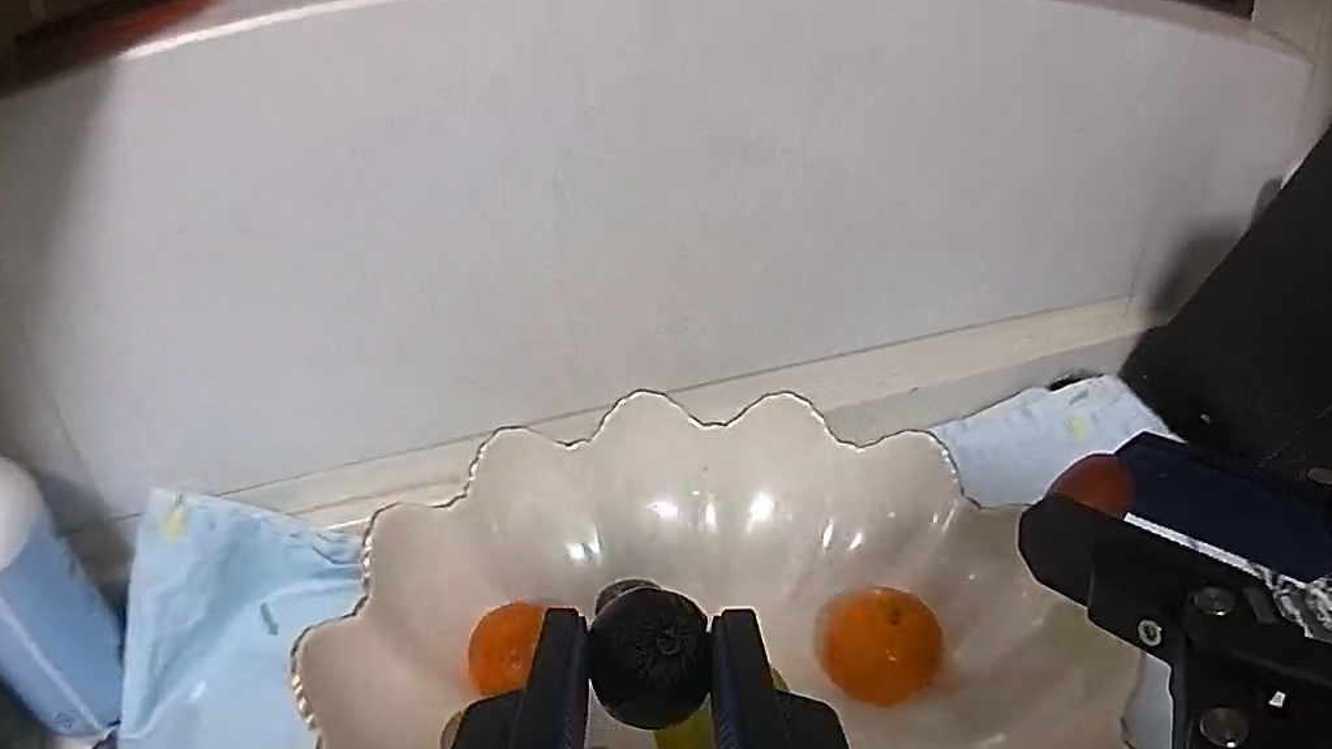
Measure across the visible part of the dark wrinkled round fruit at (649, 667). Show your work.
True span ≈ 2.3 cm
Opposite edges: (649, 586), (649, 730)
Apparent span = 730 - 586 = 144 px
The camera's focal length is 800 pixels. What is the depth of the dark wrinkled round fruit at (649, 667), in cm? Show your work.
Distance = focal length * true span / apparent span = 800 * 2.3 / 144 = 12.8 cm
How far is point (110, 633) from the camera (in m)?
0.267
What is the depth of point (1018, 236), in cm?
38.8
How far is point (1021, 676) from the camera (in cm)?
27.3
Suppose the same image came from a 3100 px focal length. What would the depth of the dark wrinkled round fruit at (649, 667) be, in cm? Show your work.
Distance = focal length * true span / apparent span = 3100 * 2.3 / 144 = 49.5 cm
